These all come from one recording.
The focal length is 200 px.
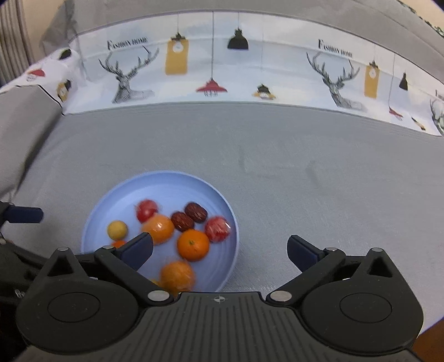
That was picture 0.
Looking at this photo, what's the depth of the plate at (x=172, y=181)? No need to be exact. roughly 291 mm
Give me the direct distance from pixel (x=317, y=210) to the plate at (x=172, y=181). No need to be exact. roughly 210 mm
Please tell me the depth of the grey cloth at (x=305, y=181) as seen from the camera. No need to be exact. roughly 312 mm
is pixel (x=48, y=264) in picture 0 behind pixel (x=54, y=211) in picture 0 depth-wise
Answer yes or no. no
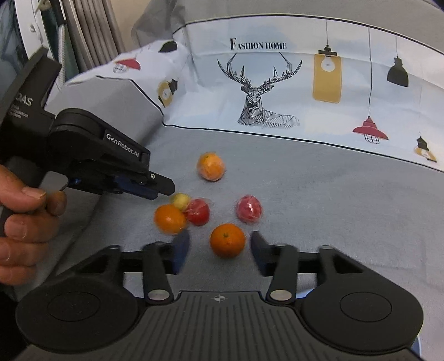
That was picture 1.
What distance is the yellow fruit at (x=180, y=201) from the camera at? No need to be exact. roughly 263 mm
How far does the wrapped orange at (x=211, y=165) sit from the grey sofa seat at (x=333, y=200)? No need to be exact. roughly 172 mm
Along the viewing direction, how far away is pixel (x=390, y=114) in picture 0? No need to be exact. roughly 479 mm
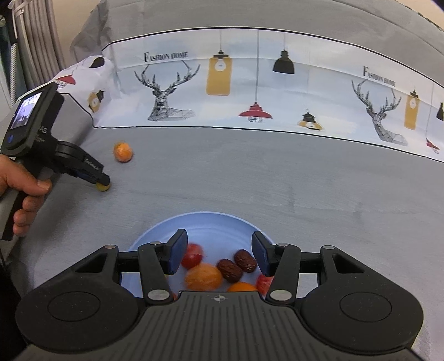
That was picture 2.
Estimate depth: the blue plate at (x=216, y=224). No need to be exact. roughly 271 mm
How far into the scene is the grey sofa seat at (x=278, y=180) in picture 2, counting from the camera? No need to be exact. roughly 341 mm
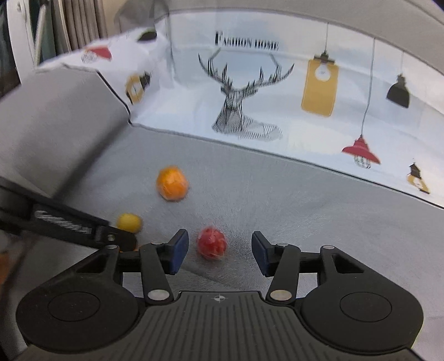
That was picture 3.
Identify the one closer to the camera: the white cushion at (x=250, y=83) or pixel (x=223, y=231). pixel (x=223, y=231)
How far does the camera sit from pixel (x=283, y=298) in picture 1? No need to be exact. roughly 56 mm
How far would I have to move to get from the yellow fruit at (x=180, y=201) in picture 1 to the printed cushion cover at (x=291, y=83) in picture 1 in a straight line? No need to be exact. roughly 333 mm
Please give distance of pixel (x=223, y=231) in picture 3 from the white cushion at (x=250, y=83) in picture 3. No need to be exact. roughly 291 mm
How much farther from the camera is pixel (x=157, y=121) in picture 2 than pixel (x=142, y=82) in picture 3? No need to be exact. 138 mm
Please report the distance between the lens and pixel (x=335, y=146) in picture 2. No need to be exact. roughly 397 mm
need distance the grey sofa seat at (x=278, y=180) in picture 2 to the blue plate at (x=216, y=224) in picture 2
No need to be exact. roughly 138 mm
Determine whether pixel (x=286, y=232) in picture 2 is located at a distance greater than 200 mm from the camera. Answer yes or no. yes
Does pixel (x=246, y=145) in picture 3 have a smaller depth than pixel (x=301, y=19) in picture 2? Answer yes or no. yes
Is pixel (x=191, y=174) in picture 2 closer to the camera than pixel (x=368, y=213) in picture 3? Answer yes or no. no
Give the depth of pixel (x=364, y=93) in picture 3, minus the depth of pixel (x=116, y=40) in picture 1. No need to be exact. -405 mm
